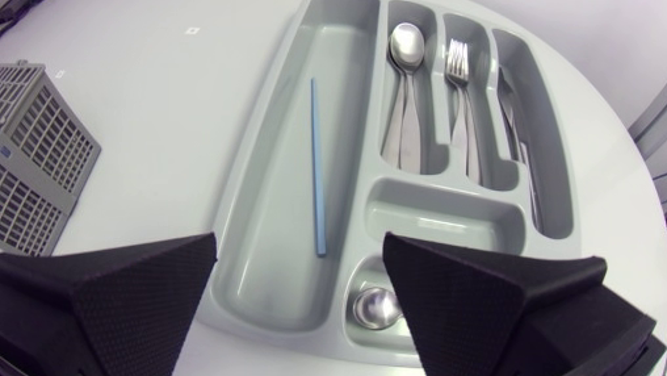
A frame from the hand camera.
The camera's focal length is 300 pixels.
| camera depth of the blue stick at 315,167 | 0.24 m |
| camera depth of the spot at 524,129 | 0.28 m |
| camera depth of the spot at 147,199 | 0.22 m |
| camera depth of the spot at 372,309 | 0.18 m |
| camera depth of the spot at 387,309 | 0.19 m |
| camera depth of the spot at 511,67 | 0.31 m |
